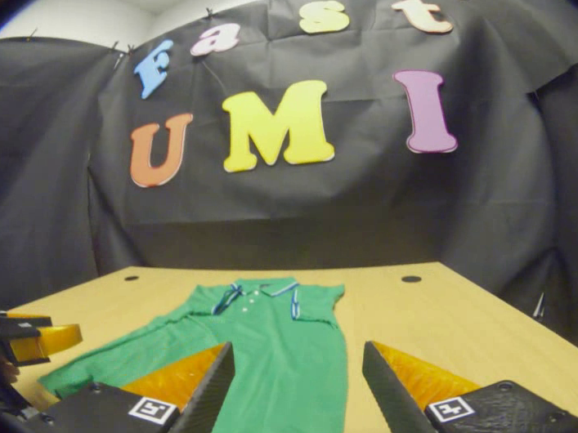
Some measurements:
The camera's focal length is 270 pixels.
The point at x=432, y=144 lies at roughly 63.6 cm from the camera.
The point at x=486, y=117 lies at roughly 58.4 cm from the camera.
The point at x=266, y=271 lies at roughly 79.7 cm from the camera.
